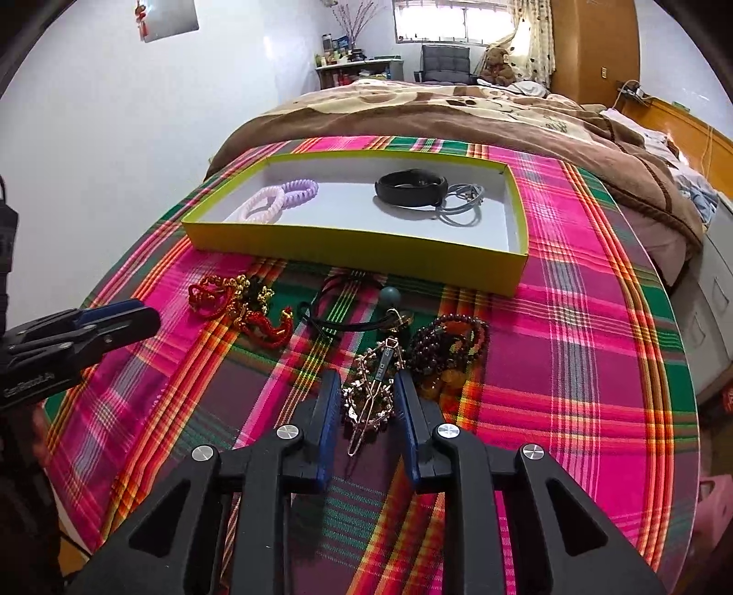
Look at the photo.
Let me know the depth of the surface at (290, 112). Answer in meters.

0.739 metres.

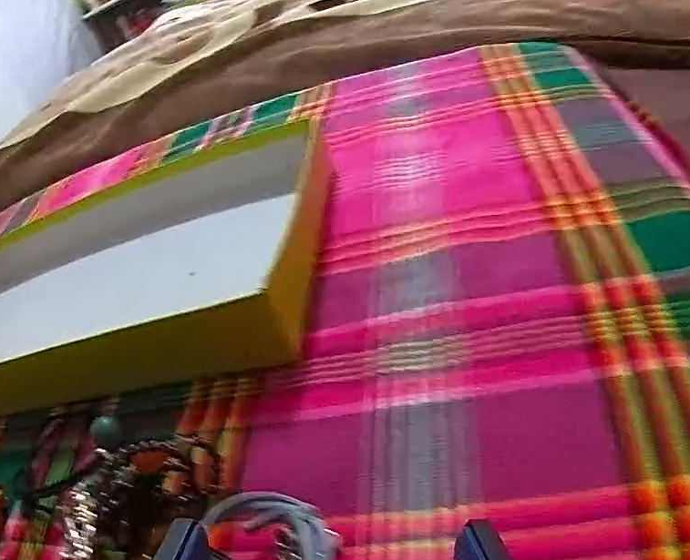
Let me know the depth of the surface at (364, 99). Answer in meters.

0.390 metres.

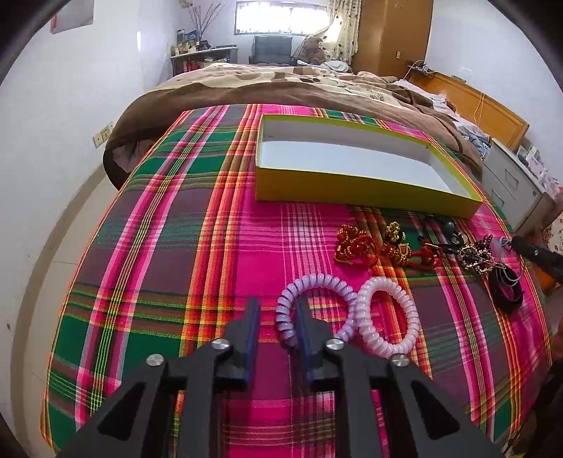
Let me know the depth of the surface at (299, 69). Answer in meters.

1.069 metres.

